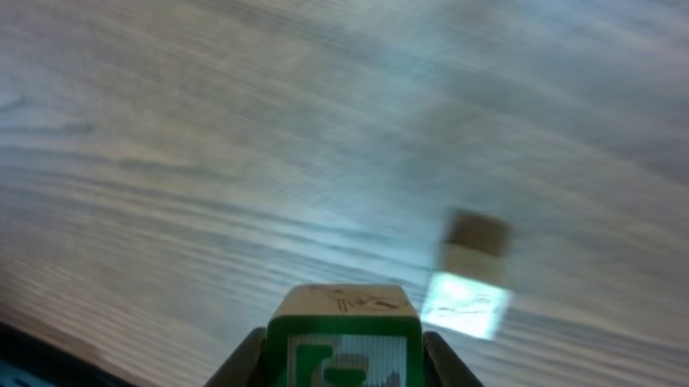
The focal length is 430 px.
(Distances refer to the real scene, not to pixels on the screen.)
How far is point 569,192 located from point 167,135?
8.24 inches

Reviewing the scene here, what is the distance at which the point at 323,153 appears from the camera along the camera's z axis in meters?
0.219

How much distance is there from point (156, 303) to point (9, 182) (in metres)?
0.130

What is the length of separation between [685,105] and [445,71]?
0.312 ft

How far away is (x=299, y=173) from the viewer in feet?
0.744

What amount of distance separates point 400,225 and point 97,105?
0.186m

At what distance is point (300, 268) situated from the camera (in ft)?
0.818

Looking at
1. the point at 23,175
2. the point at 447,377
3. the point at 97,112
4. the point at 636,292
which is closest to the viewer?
the point at 447,377

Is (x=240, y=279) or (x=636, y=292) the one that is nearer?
(x=636, y=292)

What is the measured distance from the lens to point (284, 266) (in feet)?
0.826

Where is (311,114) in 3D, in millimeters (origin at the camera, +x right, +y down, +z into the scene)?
(-16, -39, 213)

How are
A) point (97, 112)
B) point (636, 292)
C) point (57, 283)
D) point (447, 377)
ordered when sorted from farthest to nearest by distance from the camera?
1. point (57, 283)
2. point (97, 112)
3. point (636, 292)
4. point (447, 377)

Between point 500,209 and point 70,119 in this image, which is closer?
point 500,209

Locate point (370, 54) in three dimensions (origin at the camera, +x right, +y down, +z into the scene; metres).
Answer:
(0.012, -0.063, 0.195)

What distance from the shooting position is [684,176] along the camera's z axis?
17.7cm

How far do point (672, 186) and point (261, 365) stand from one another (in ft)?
0.617

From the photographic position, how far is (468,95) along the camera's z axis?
19.0 centimetres

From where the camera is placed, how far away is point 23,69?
0.253 m

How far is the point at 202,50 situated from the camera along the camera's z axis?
217 millimetres

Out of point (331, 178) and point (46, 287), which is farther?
point (46, 287)

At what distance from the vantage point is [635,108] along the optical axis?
174mm

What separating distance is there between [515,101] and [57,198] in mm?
286

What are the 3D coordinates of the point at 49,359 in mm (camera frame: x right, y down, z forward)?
(-235, 133, 337)
